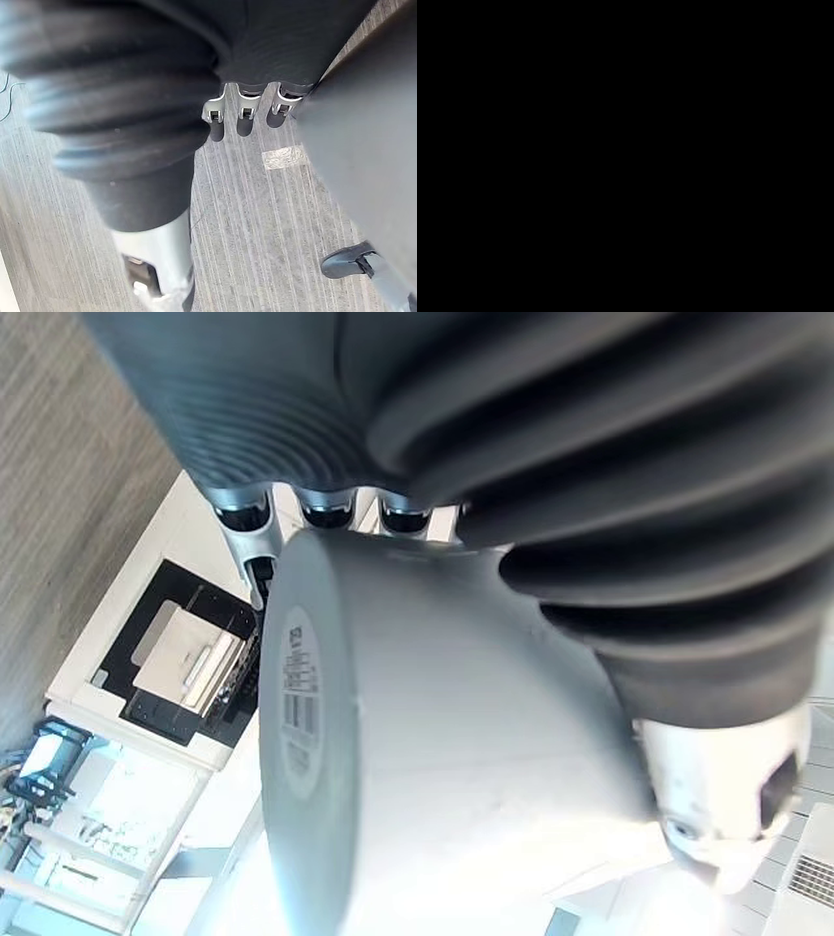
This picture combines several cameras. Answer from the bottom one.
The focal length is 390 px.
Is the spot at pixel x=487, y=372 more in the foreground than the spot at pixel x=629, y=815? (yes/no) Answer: Yes
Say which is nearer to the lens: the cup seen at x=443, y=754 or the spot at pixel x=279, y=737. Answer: The cup seen at x=443, y=754
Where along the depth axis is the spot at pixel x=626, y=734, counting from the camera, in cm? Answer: 8 cm
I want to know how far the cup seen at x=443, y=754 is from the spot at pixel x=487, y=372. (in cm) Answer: 6 cm
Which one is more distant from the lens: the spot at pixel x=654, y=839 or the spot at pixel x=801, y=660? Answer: The spot at pixel x=654, y=839
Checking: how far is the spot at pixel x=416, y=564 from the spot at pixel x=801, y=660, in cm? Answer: 7 cm
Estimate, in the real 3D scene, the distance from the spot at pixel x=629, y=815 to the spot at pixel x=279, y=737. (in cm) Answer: 8 cm
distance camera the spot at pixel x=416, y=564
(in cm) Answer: 8 cm
